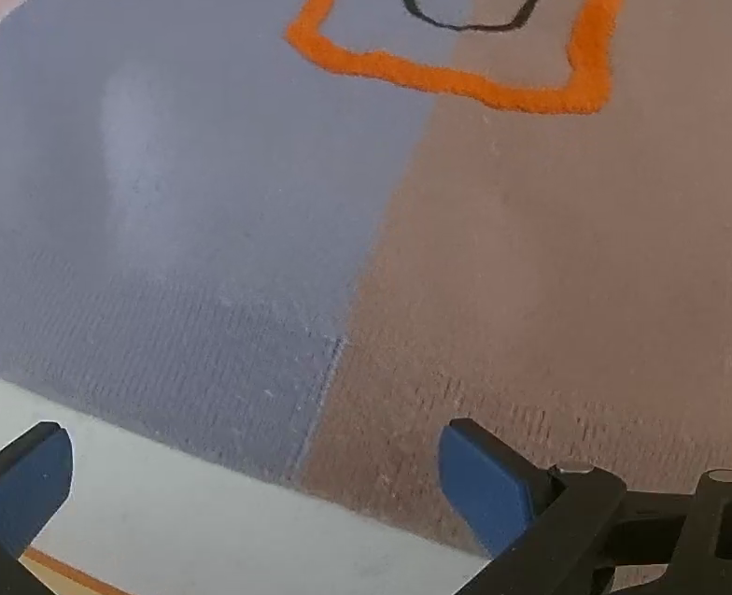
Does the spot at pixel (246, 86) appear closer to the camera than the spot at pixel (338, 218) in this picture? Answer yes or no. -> No.
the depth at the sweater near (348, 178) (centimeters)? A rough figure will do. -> 23 cm.
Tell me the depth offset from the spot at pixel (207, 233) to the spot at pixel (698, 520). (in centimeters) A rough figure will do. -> -13 cm.
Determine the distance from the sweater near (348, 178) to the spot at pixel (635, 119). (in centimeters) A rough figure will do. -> 11 cm.
